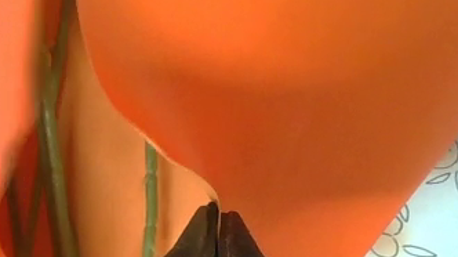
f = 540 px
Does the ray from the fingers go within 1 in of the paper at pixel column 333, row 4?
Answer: no
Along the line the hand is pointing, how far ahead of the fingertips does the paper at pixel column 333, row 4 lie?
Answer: about 5.9 cm
